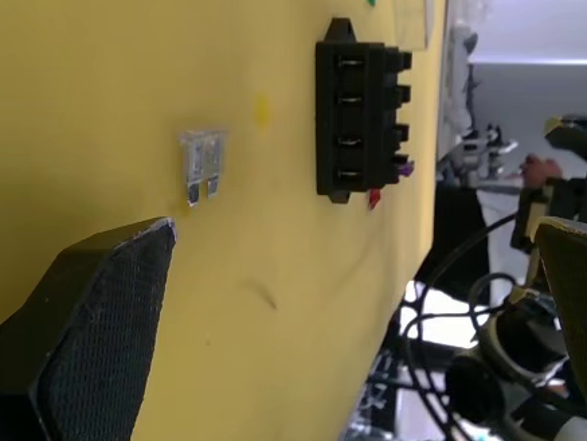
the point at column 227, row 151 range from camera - 15.9 centimeters
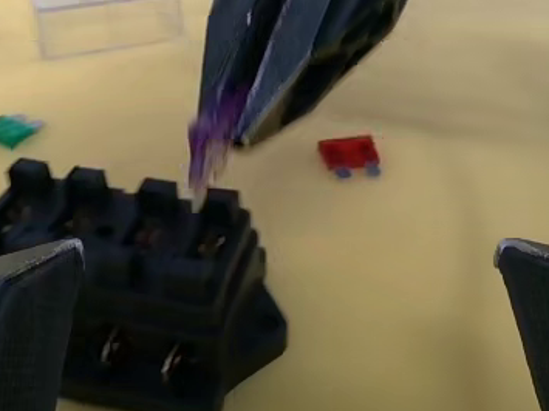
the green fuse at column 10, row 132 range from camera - 22.5 centimeters
